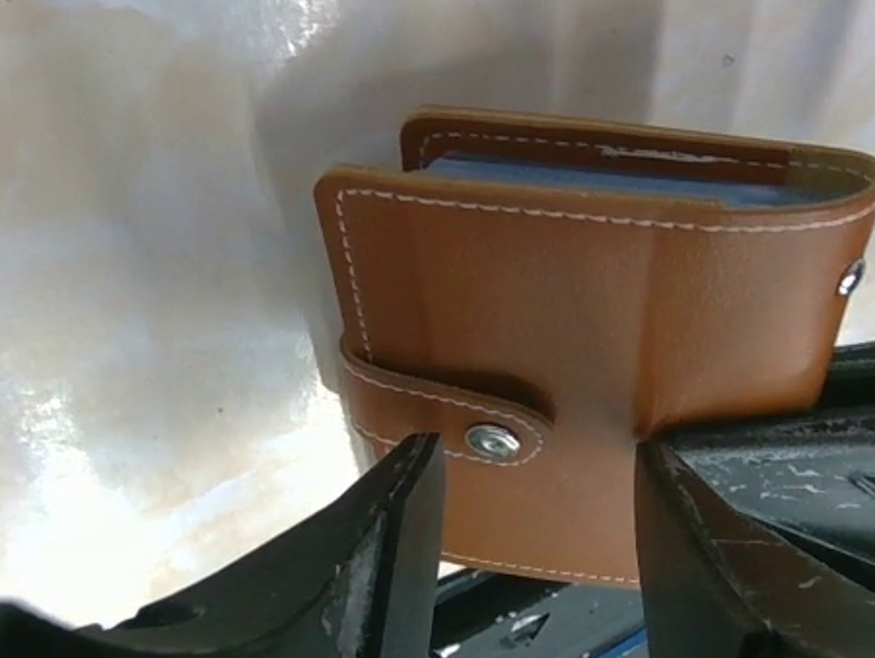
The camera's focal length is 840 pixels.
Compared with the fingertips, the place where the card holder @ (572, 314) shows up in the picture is higher.
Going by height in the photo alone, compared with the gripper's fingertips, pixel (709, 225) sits higher.
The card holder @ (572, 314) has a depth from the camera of 13.0 centimeters.
